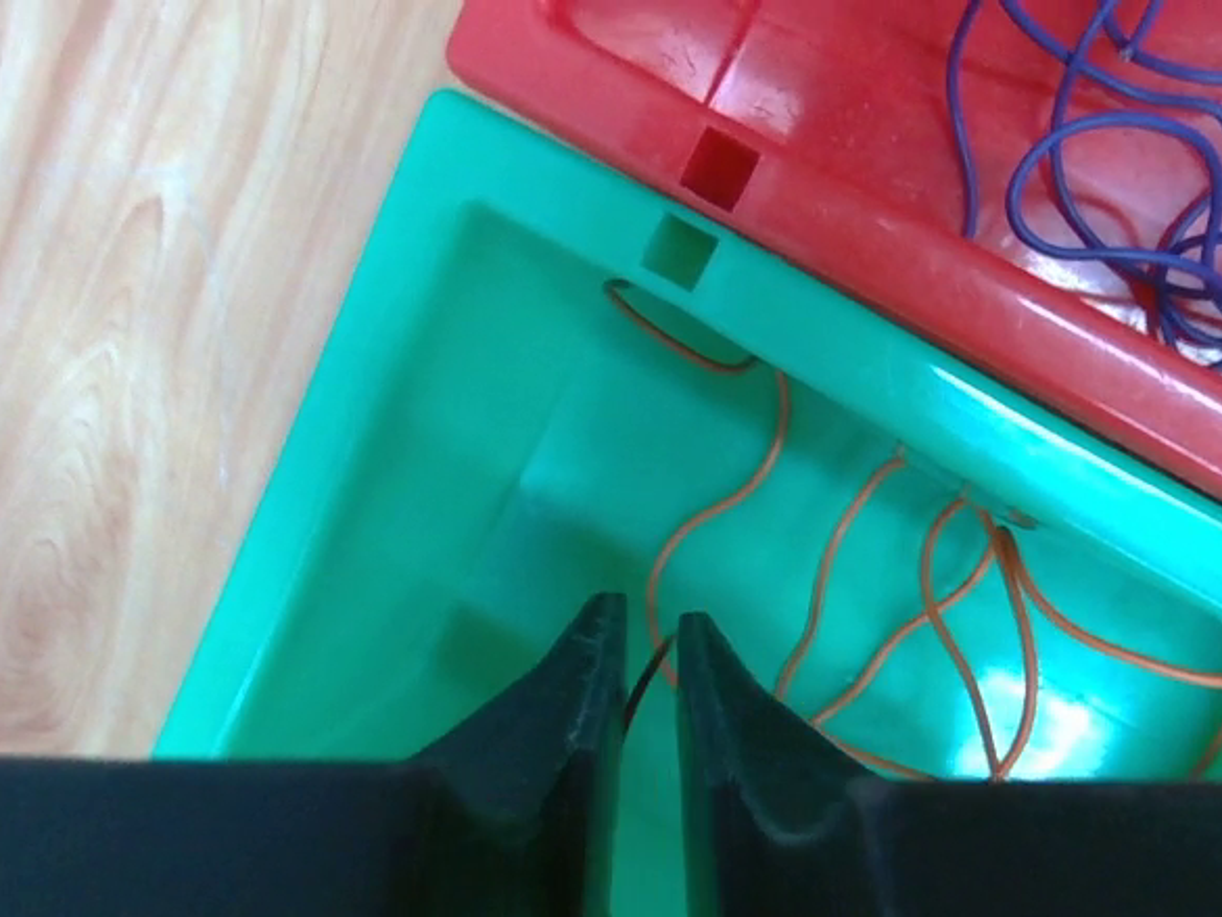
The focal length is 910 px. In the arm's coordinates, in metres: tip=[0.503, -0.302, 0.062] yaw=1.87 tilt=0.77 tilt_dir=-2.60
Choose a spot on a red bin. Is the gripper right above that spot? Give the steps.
Red bin: at (920, 251)
Spot straight below the gripper: (693, 578)
Offset right in the picture ≈ 0.038 m
Offset up in the picture ≈ 0.053 m
Picture right, in the arm's axes = (cos(yaw), sin(yaw)) = (cos(1.87), sin(1.87)) = (-0.295, 0.956)
Picture up, in the arm's axes = (-sin(yaw), cos(yaw)) = (-0.956, -0.295)
Move = offset right * picture right + offset up * picture up = 0.038 * (-0.295, 0.956) + 0.053 * (-0.956, -0.295) = (-0.062, 0.021) m
New position = tip + move = (0.503, -0.302) + (-0.062, 0.021) = (0.441, -0.281) m
Length of the move = sqrt((-0.062)^2 + 0.021^2) = 0.065 m
Lined up (within 0.02 m)? 0.065 >= 0.02, so no
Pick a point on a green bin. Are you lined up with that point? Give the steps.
Green bin: at (358, 418)
Spot straight below the gripper: (693, 578)
Offset right in the picture ≈ -0.027 m
Offset up in the picture ≈ 0.034 m
Picture right, in the arm's axes = (cos(yaw), sin(yaw)) = (cos(1.87), sin(1.87)) = (-0.295, 0.956)
Picture up, in the arm's axes = (-sin(yaw), cos(yaw)) = (-0.956, -0.295)
Move = offset right * picture right + offset up * picture up = -0.027 * (-0.295, 0.956) + 0.034 * (-0.956, -0.295) = (-0.025, -0.036) m
New position = tip + move = (0.503, -0.302) + (-0.025, -0.036) = (0.478, -0.338) m
Length of the move = sqrt((-0.025)^2 + (-0.036)^2) = 0.044 m
Lined up (within 0.02 m)? 0.044 >= 0.02, so no
